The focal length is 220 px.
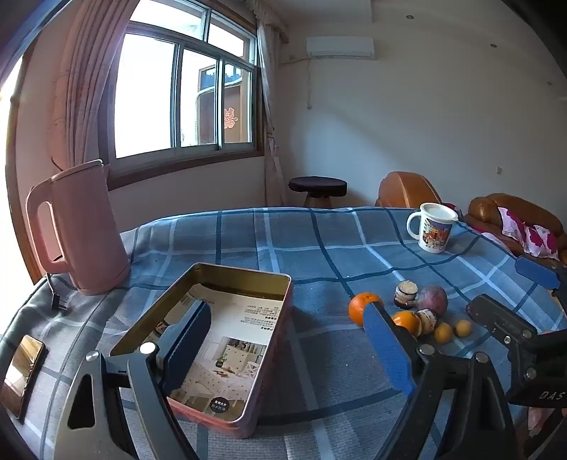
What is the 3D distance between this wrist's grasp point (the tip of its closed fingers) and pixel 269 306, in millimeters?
170

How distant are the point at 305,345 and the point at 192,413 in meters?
0.149

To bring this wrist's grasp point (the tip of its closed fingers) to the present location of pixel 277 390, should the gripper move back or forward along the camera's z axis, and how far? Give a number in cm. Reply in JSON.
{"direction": "forward", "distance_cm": 4.8}

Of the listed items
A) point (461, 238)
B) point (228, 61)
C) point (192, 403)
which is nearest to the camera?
point (192, 403)

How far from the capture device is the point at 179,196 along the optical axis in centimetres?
135.6

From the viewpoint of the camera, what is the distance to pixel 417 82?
64.62 inches

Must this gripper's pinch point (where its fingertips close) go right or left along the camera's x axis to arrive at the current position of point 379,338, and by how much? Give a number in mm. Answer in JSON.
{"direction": "right", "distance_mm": 46}

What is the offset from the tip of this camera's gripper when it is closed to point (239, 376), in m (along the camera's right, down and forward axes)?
(-0.047, 0.102, 0.060)

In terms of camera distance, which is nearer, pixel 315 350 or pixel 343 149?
pixel 315 350

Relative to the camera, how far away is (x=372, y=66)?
1.753 m

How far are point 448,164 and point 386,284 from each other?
2.565 m

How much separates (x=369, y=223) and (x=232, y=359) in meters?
0.420

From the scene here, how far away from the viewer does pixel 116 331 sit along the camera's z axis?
218 mm

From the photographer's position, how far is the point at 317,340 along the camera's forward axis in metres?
0.237

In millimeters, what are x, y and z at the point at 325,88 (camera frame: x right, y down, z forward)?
(477, -1863, 2090)

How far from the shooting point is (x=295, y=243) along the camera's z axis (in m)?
0.447

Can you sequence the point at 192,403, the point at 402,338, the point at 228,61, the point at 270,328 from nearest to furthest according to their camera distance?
the point at 402,338 < the point at 192,403 < the point at 270,328 < the point at 228,61

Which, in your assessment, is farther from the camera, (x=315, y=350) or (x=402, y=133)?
(x=402, y=133)

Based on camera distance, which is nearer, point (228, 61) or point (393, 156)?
point (228, 61)

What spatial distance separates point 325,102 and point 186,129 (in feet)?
5.508

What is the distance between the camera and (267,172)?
8.168 ft

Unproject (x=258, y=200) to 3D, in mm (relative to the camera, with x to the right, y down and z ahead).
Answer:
(-314, -504, 2484)

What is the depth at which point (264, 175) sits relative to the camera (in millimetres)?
2511

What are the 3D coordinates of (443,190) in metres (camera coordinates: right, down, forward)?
(1.898, -0.647, 2.061)

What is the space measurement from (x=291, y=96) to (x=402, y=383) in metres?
2.901

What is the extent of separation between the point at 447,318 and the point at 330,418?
0.228 meters

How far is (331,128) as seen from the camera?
2.299 meters
